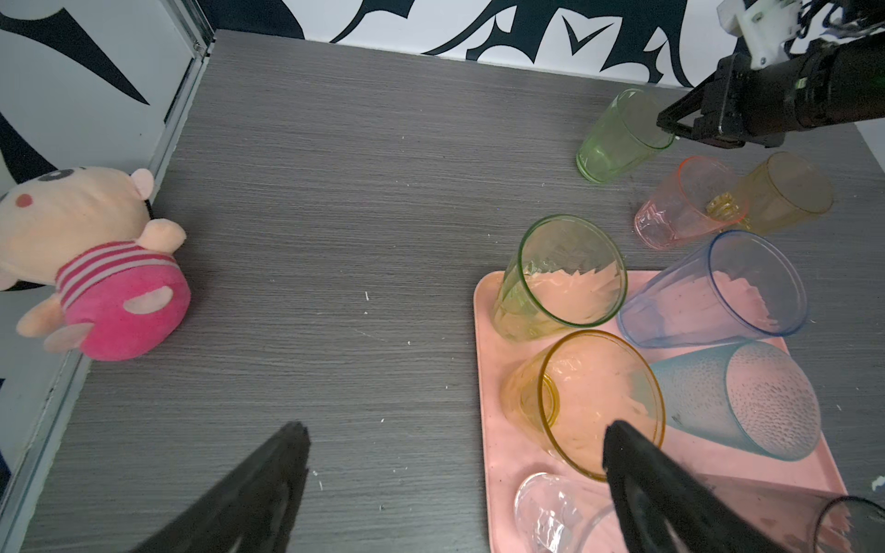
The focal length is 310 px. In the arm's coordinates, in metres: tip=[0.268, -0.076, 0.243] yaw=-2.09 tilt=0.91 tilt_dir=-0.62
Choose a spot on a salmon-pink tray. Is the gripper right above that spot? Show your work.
Salmon-pink tray: pixel (489, 335)
Where the gripper would land: (420, 427)
Offset right in the picture: about 0.072 m
Offset up in the picture: about 0.085 m
Picture right, in the arm's axes = (cos(yaw), sin(yaw)) = (cos(-2.09), sin(-2.09)) = (-0.496, -0.868)
Picture up, in the arm's axes = (-sin(yaw), cos(yaw)) = (0.868, -0.496)
Move = offset right * picture right + offset up * picture up = 0.072 * (-0.496, -0.868) + 0.085 * (0.868, -0.496) = (0.038, -0.105) m
Goal = tip + move = (0.268, -0.076) + (0.038, -0.105) = (0.306, -0.181) m
Distance to move = sqrt(0.038^2 + (-0.105)^2) = 0.112 m
Lined up (within 0.02 m)? 0.112 >= 0.02, so no
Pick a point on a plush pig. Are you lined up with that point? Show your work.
Plush pig: pixel (96, 267)
Where the gripper would land: (420, 427)
Offset right in the picture: about -0.267 m
Offset up in the picture: about 0.114 m
Picture right, in the arm's axes = (cos(yaw), sin(yaw)) = (cos(-2.09), sin(-2.09)) = (-0.496, -0.868)
Picture up, in the arm's axes = (-sin(yaw), cos(yaw)) = (0.868, -0.496)
Move = offset right * picture right + offset up * picture up = -0.267 * (-0.496, -0.868) + 0.114 * (0.868, -0.496) = (0.231, 0.175) m
Goal = tip + move = (0.268, -0.076) + (0.231, 0.175) = (0.499, 0.099) m
Distance to move = sqrt(0.231^2 + 0.175^2) = 0.290 m
Lined up (within 0.02 m)? 0.290 >= 0.02, so no
